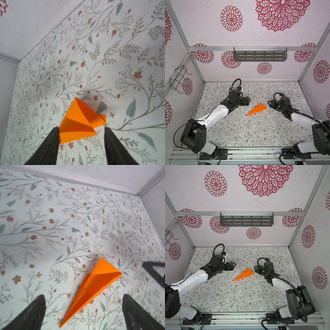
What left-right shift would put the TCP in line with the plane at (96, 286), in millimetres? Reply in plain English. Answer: I need to move sideways to line up with the plane at (96, 286), and the move is 35 mm right.
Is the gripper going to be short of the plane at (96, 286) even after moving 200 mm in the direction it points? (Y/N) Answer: N
